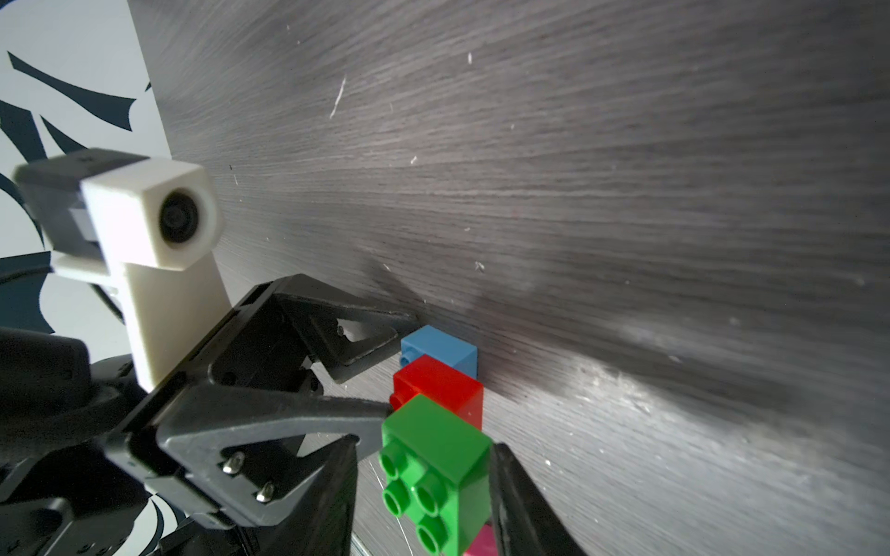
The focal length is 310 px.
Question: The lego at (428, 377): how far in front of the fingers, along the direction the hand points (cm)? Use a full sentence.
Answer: Counting only the direction the gripper points, the lego at (428, 377) is ahead of the jaw tips by 3.0 cm.

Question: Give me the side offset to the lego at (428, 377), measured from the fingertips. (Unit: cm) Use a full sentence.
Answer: Relative to the jaws, the side-to-side position of the lego at (428, 377) is 0.3 cm left.

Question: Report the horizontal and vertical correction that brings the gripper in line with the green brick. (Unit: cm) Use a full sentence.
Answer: Relative to where the gripper currently aims, the green brick lies 0.0 cm left and 0.4 cm up.

